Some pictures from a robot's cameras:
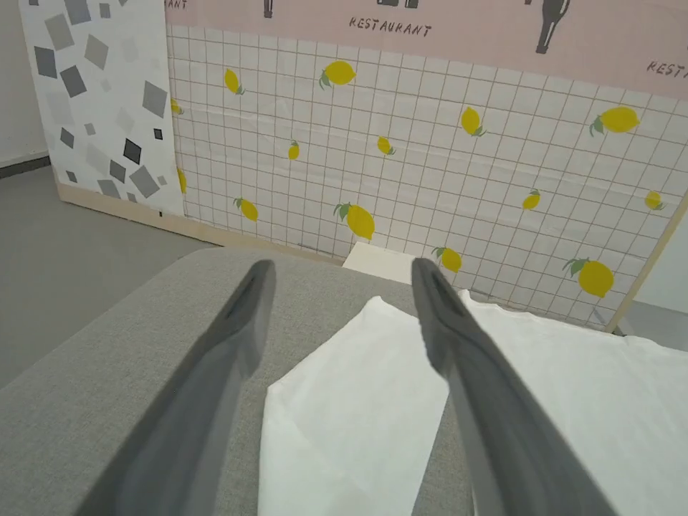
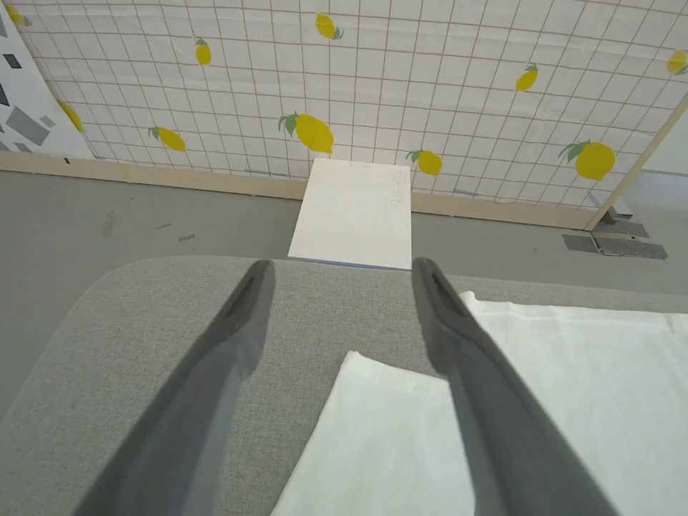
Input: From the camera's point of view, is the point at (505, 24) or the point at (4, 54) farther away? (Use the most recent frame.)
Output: The point at (4, 54)
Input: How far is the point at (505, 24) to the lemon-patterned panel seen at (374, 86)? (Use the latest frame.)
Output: 0.236 meters
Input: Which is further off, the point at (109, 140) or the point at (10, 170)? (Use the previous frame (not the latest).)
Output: The point at (10, 170)
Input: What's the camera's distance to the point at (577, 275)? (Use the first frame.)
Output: 0.881 meters
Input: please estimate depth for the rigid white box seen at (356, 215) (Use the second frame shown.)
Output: 0.699 meters
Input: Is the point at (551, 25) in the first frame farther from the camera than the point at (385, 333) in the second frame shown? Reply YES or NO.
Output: YES
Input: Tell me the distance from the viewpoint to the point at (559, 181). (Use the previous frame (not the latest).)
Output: 0.794 meters
